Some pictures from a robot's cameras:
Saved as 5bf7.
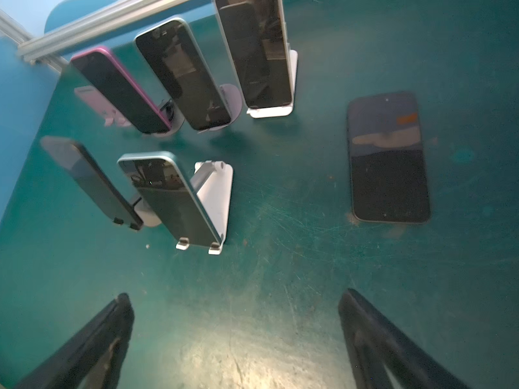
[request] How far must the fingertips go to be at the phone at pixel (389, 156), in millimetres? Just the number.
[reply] 251
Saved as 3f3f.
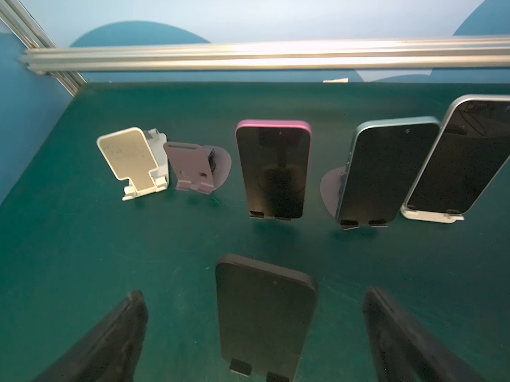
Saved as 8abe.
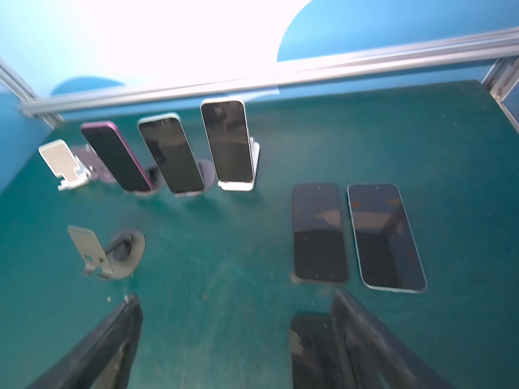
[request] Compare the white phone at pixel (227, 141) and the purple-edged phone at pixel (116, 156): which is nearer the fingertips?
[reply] white phone
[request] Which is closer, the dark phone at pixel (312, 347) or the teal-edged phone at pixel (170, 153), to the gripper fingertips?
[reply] dark phone
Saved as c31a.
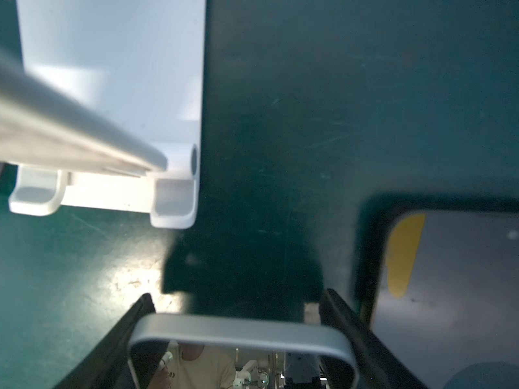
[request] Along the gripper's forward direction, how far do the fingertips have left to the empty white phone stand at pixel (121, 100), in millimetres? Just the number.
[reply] 27
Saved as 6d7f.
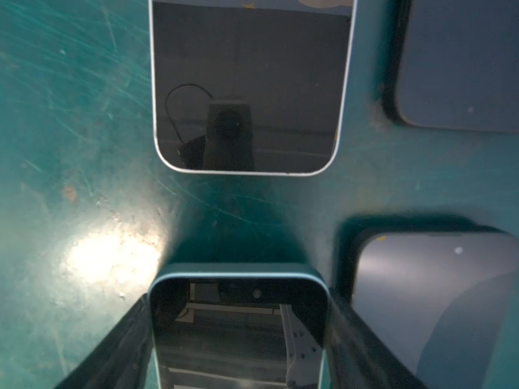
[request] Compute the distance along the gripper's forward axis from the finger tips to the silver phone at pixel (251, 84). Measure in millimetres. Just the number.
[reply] 30
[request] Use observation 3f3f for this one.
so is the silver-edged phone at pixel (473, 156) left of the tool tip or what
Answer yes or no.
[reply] No.
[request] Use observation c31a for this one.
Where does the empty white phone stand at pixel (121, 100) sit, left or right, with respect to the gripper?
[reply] left
